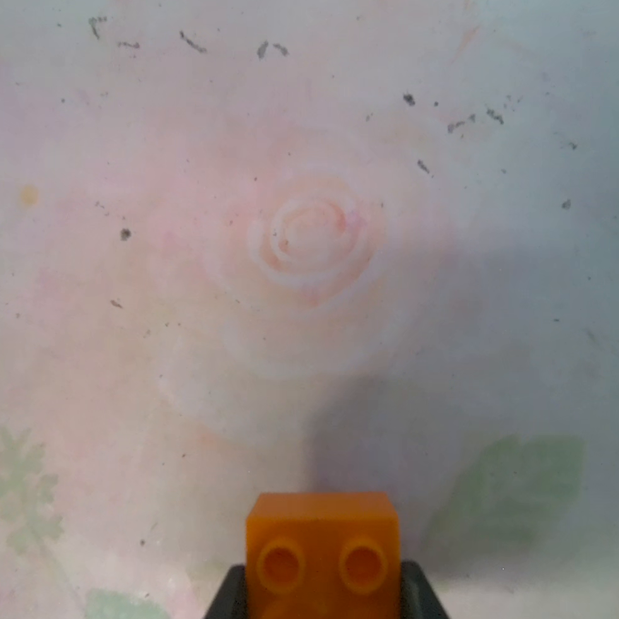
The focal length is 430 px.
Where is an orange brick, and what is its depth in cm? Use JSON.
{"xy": [322, 549], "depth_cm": 7.9}
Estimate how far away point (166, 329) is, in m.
0.13
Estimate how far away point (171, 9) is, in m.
0.14
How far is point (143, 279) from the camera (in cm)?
13.1
